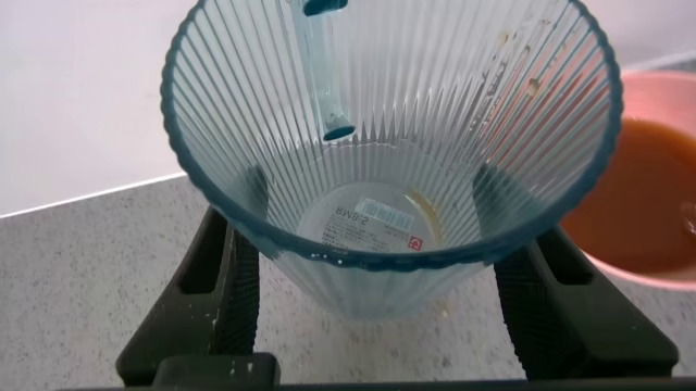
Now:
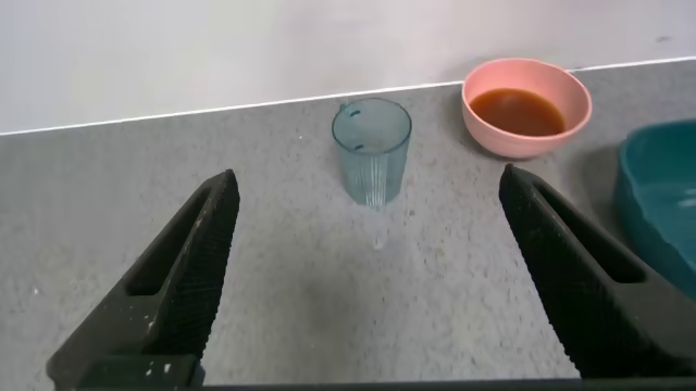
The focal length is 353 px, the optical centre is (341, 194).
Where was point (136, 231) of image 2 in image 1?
[107, 370]
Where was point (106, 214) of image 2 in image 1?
[76, 342]
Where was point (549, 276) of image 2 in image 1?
on the gripper
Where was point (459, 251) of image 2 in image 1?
out of view
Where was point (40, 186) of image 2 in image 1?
[16, 297]
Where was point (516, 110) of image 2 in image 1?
[626, 160]
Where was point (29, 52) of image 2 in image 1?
out of view
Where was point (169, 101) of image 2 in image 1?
[126, 173]
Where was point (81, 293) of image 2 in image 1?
out of view
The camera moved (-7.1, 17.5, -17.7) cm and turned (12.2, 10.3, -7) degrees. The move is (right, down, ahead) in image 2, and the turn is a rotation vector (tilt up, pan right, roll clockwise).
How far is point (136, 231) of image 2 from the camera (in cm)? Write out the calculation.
Same point in image 1: (107, 370)
Lens distortion: small
With the camera's turn undone = (107, 370) rotated by (-12.2, -10.3, 7) degrees = (-81, 474)
Parallax in y = 474 - 231 = 243 px
Pixels from centre = 474 - 194 = 280 px
Depth = (focal length * move down - pixels from centre * move ahead) / parallax = (353 * 17.5 - 280 * (-17.7)) / 243 = (6177.5 - (-4956)) / 243 = 11133.5 / 243 = 45.8 cm
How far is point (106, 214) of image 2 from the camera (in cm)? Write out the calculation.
Same point in image 1: (76, 342)
Lens distortion: small
With the camera's turn undone = (76, 342) rotated by (-12.2, -10.3, 7) degrees = (-116, 431)
Parallax in x = -116 - 106 = -222 px
Pixels from centre = -116 - 341 = -457 px
Depth = (focal length * move right - pixels from centre * move ahead) / parallax = (353 * (-7.1) - (-457) * (-17.7)) / (-222) = (-2506.3 - 8088.9) / (-222) = -10595.2 / (-222) = 47.7 cm
